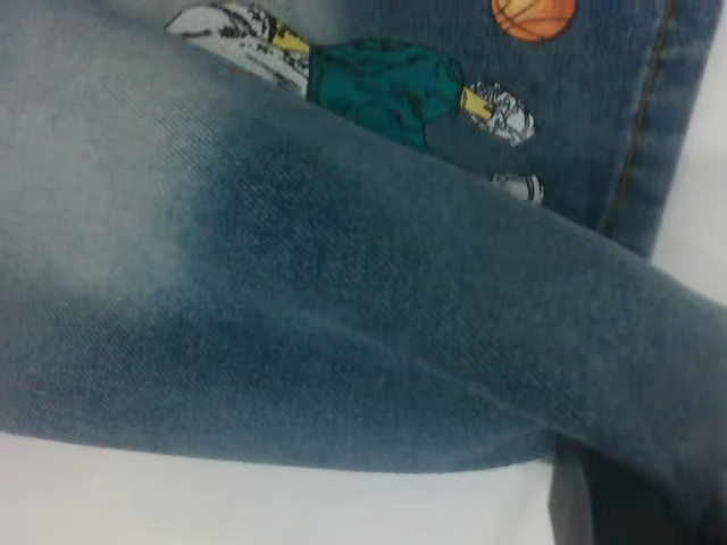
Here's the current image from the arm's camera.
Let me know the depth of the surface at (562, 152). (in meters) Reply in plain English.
In camera coordinates, the surface at (562, 152) has a depth of 0.272 meters.
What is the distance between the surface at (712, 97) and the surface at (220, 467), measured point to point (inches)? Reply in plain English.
Taking depth into account, the surface at (712, 97) and the surface at (220, 467) are 9.7 inches apart.
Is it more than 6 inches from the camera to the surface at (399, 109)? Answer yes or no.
yes
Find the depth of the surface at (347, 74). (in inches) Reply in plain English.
The estimated depth of the surface at (347, 74) from the camera is 11.1 inches.
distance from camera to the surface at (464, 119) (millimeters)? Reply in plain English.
The camera sees the surface at (464, 119) at a depth of 277 millimeters.
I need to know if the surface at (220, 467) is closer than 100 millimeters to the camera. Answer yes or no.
no
